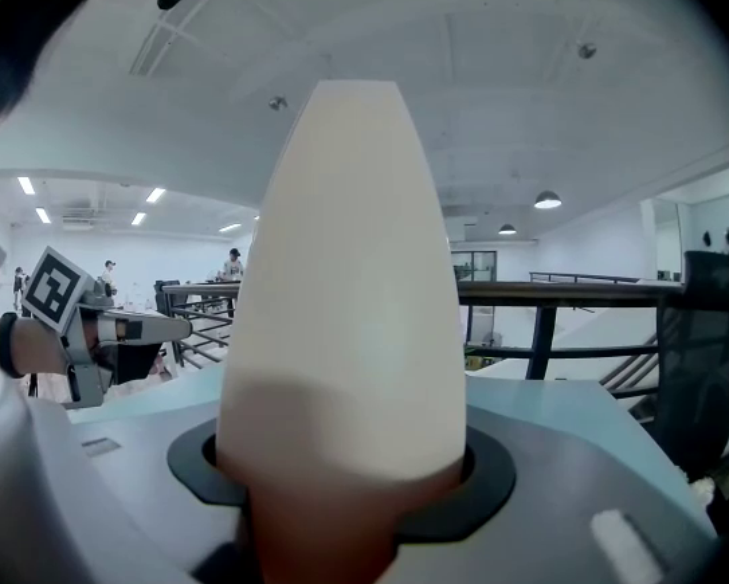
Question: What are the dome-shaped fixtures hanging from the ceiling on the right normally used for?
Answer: Lighting the room

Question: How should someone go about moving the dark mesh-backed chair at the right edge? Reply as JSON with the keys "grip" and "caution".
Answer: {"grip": "hold the backrest firmly by its frame", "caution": "move it slowly and keep it clear of the table and railing"}

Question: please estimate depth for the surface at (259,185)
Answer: 8 feet

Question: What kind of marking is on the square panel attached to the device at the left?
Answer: It has a blocky black-and-white pattern, like a fiducial marker.

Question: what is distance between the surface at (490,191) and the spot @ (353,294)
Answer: 18 feet

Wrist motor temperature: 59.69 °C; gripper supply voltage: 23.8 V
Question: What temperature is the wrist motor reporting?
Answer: 59.69 °C

